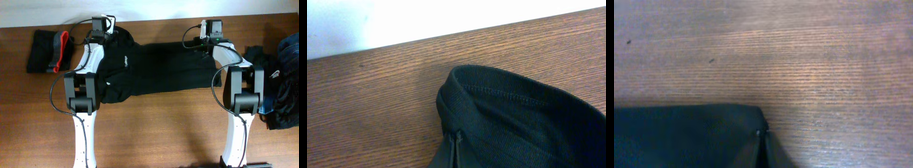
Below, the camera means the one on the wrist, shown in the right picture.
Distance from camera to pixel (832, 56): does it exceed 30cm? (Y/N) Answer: N
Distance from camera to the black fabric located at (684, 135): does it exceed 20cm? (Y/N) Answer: N
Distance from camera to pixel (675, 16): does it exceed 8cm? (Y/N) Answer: Y
